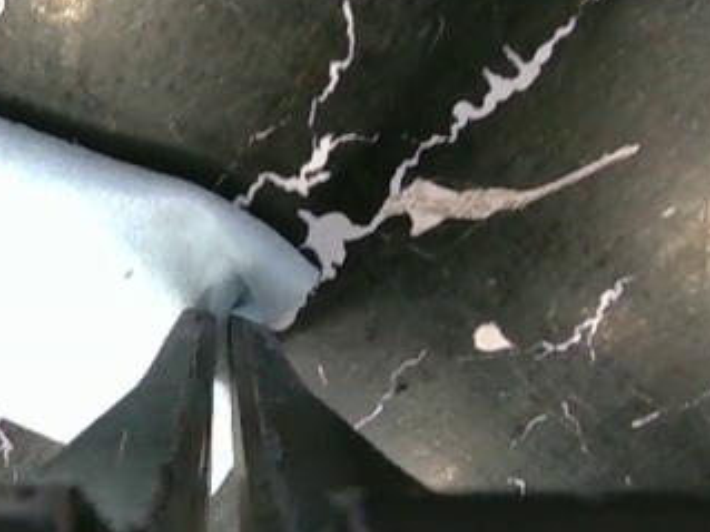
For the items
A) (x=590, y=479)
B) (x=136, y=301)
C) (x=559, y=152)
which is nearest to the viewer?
(x=590, y=479)

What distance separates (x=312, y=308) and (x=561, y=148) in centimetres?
4.9

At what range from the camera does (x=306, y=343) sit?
0.504 ft

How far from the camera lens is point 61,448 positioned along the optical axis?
0.076 metres

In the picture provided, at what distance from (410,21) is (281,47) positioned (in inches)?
0.73

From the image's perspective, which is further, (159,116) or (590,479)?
(159,116)

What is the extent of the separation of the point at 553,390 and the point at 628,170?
0.042m

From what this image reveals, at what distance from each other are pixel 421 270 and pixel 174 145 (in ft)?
0.143

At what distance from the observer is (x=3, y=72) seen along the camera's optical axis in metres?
0.130

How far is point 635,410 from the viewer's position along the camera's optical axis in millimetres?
152

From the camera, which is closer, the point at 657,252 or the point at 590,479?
the point at 590,479

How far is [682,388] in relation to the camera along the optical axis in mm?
148

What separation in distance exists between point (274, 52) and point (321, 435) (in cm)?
6.1

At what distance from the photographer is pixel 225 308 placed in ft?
0.470

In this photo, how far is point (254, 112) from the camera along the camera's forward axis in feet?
0.422

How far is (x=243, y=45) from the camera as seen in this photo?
0.123 meters

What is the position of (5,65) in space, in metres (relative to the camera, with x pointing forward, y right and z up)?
(0.129, -0.055, 0.031)

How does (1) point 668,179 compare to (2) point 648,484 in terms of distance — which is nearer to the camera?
(2) point 648,484

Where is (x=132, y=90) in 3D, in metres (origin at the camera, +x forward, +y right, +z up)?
(0.129, -0.034, 0.027)

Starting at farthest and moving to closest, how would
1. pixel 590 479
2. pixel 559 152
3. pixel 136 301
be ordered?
pixel 136 301, pixel 559 152, pixel 590 479

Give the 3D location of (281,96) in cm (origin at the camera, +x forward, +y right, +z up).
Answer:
(12.7, -1.1, 2.5)

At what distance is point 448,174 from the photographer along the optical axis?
5.16 inches
